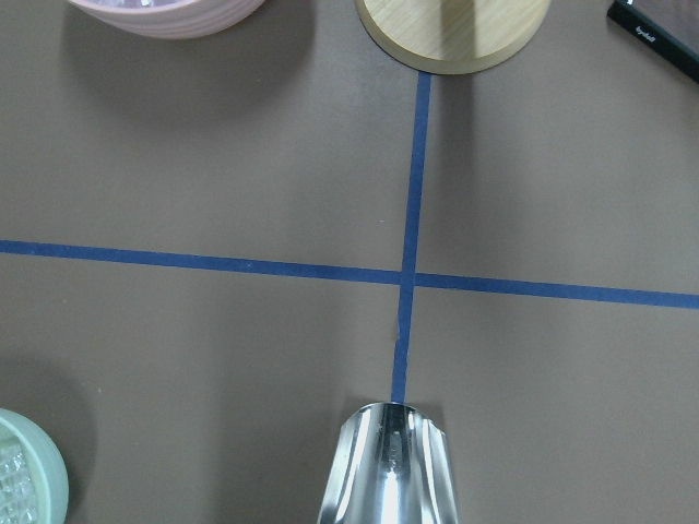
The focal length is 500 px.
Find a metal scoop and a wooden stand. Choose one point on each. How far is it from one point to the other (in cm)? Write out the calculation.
Metal scoop: pixel (389, 474), depth ≈ 33.7 cm
Wooden stand: pixel (442, 37), depth ≈ 37.6 cm
Difference across the image ≈ 31.2 cm
Depth difference = 37.6 − 33.7 = 3.9 cm
Straight-line distance = √(difference across the image² + depth difference²) = √(31.2² + 3.9²) = 31.4 cm
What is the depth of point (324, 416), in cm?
36.5
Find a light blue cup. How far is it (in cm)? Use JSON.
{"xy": [45, 461], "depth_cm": 32.7}
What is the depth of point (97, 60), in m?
0.40
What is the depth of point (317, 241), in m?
0.38
